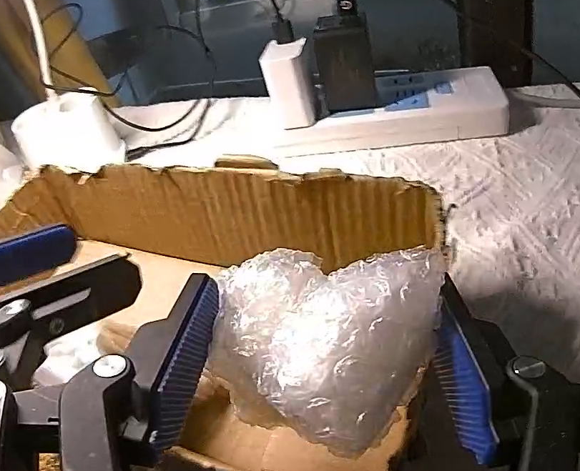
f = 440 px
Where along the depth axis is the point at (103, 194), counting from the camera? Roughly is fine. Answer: 10 in
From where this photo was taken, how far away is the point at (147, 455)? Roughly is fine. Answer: 3 in
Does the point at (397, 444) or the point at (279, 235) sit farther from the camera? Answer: the point at (279, 235)
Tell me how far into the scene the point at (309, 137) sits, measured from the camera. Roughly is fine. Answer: 13 in
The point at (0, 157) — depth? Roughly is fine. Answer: 15 in
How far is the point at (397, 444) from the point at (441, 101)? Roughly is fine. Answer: 10 in
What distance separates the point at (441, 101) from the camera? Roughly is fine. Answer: 12 in
